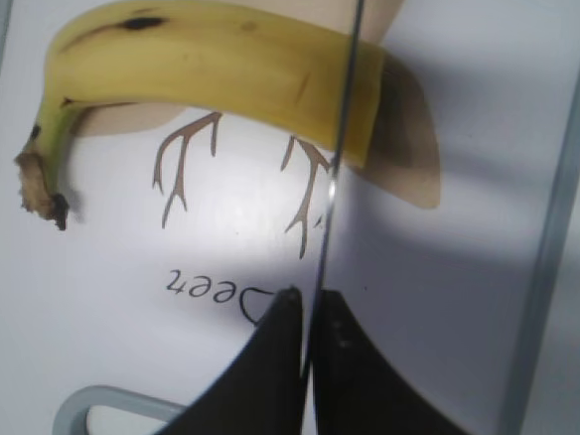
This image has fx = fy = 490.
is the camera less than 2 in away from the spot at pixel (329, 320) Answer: no
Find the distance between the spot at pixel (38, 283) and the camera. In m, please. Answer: Estimated at 0.197 m.
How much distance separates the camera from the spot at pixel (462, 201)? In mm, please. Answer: Maybe 173 mm.
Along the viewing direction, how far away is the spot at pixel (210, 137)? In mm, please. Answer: It's 182 mm away.
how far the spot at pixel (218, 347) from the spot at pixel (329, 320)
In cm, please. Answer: Somewhere around 9.9 cm.
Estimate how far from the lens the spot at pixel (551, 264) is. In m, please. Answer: About 0.172 m.
